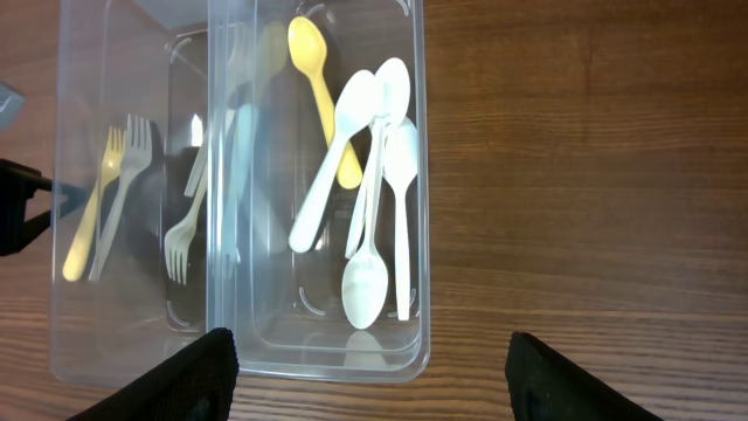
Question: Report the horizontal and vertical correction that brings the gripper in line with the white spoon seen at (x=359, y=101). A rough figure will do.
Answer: Left 1 centimetre, up 2 centimetres

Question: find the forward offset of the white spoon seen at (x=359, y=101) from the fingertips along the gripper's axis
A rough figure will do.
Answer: 24 centimetres

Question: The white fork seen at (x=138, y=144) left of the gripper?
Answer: Yep

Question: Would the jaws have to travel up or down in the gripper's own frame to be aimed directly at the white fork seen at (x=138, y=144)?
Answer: Down

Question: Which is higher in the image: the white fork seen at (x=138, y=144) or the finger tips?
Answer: The white fork seen at (x=138, y=144)

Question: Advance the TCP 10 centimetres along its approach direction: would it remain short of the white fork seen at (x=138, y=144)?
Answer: Yep

